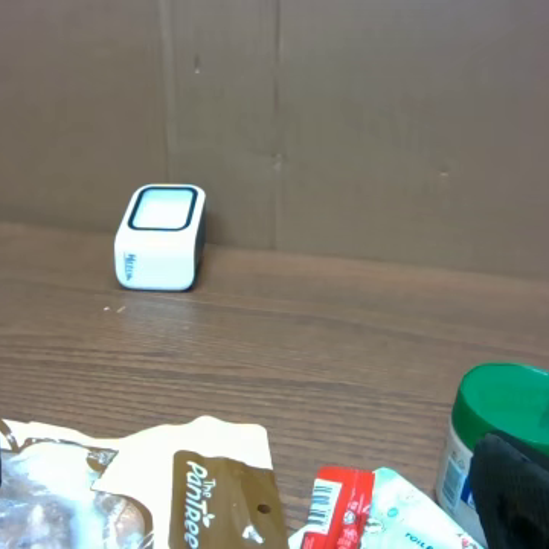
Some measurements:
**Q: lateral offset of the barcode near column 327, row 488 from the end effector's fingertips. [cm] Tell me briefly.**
Probably 4.9 cm right.

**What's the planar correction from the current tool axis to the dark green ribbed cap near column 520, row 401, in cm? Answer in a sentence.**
The sideways and vertical offset from the gripper's axis to the dark green ribbed cap near column 520, row 401 is 14.7 cm right and 9.6 cm down.

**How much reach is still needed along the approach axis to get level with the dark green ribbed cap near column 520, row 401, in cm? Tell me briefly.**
Approximately 13.4 cm.

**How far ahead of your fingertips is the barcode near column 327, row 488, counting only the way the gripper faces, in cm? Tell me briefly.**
Looks like 12.7 cm.

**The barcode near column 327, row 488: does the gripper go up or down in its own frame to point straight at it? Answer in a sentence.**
To aim directly at the barcode near column 327, row 488, the end effector must shift, in its own frame, down.

